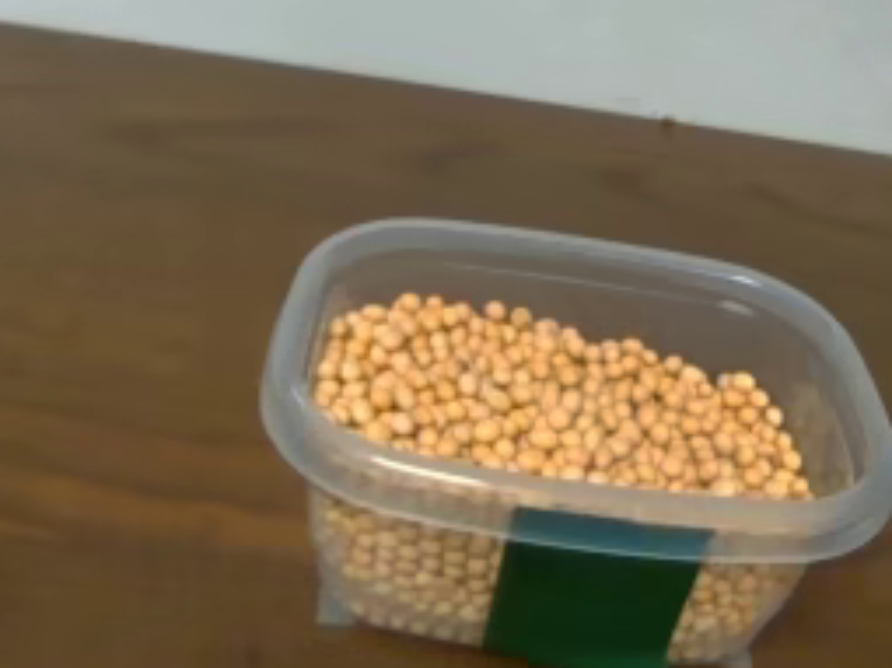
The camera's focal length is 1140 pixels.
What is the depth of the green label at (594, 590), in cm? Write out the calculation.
Actual size ≈ 4.5 cm
Edges: (500, 567), (680, 612)
Apparent size = √((680 − 500)² + (612 − 567)²) = 186 px
Distance from the camera = focal length × actual size ÷ apparent size = 1140 × 4.5 ÷ 186 = 27.6 cm
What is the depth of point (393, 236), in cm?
33.0
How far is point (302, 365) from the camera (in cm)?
27.9
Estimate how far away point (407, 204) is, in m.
0.496
